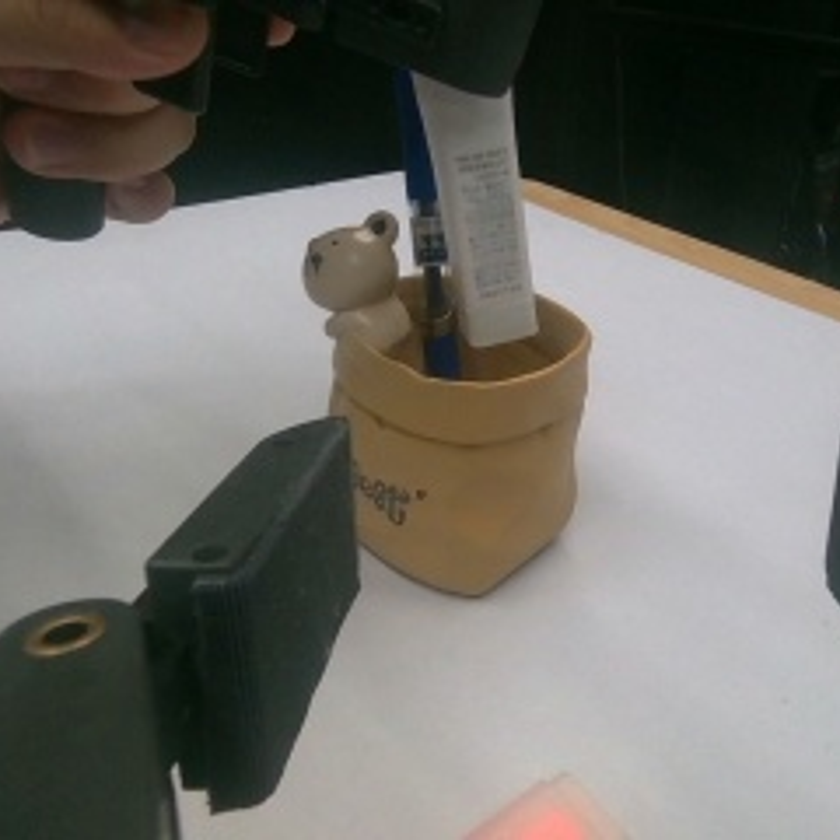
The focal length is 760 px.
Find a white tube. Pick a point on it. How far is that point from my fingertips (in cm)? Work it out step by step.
Where the fingertips would meet: at (572, 478), depth ≈ 11.2 cm
White tube: at (467, 120), depth ≈ 18.3 cm
Forward = object depth − fingertip depth = 18.3 − 11.2 = 7.1 cm
Right of the fingertips ≈ -2.0 cm
Down from the fingertips ≈ -8.1 cm
Total distance = √(forward² + right² + down²) = √(7.1² + (-2.0)² + (-8.1)²) = 11.0 cm
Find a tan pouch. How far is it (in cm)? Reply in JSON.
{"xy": [463, 446], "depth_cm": 20.8}
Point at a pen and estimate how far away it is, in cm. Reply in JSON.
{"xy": [432, 253], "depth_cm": 21.8}
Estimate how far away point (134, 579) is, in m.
0.24
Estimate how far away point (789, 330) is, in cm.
42.3
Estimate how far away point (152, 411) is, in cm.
31.6
